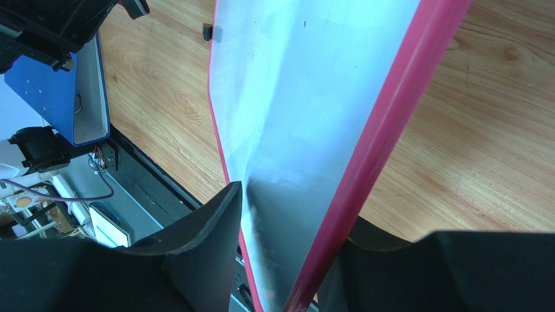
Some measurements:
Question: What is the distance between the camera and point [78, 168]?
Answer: Seen from the camera, point [78, 168] lies at a depth of 802 millimetres.

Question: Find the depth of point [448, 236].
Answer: The camera's distance to point [448, 236] comes out to 33 millimetres.

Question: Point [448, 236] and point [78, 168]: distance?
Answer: distance from point [448, 236] to point [78, 168] is roughly 967 millimetres

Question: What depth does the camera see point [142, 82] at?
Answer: The estimated depth of point [142, 82] from the camera is 456 millimetres.

